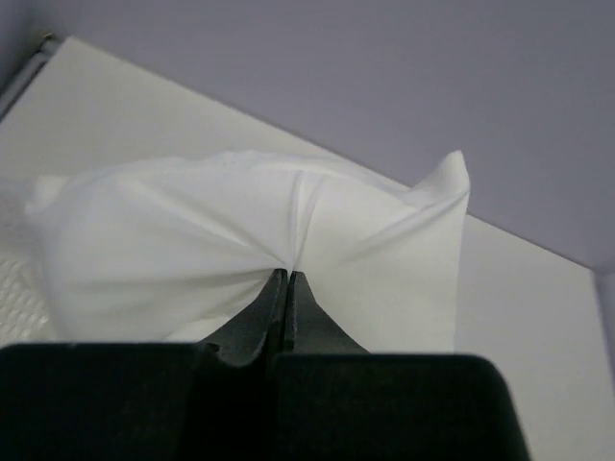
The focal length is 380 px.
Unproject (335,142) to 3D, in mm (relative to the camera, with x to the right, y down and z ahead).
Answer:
(51, -155, 645)

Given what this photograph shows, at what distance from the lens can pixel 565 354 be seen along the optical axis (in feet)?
2.259

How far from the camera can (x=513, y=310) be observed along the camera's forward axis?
67.6 centimetres

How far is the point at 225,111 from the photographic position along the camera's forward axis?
0.583 meters

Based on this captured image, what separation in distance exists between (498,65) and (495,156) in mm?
170

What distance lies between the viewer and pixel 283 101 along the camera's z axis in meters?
0.590

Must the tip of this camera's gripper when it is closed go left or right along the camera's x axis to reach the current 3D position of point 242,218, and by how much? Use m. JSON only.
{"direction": "left", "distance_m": 0.028}

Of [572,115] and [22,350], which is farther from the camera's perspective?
[572,115]

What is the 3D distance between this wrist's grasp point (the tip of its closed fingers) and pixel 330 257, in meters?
0.044

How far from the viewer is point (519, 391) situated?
61.5 centimetres

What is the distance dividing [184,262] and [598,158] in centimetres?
62.6

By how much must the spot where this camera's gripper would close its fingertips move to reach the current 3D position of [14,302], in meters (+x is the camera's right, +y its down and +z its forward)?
(-0.292, 0.053, 0.231)

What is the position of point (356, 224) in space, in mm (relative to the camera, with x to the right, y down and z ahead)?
(26, -4, 193)

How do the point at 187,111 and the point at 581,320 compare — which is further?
the point at 581,320

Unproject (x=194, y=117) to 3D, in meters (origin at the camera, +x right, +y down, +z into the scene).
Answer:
(-0.166, -0.172, 0.558)

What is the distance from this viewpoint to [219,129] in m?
0.568

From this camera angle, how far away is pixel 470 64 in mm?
471

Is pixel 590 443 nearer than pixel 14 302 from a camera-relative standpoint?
No

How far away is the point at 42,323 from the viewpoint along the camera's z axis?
383 mm

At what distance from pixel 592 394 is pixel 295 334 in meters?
0.839

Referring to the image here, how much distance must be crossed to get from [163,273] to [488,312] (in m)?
0.598

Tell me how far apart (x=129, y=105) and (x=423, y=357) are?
58.7cm

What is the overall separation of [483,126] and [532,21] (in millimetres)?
159

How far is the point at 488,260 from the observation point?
696mm

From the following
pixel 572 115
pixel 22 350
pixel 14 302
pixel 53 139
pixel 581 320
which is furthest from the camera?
pixel 581 320

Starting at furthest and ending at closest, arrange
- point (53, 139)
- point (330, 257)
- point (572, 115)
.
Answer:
point (572, 115) → point (53, 139) → point (330, 257)

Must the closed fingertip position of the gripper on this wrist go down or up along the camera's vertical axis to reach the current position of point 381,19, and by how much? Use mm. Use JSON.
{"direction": "up", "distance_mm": 272}
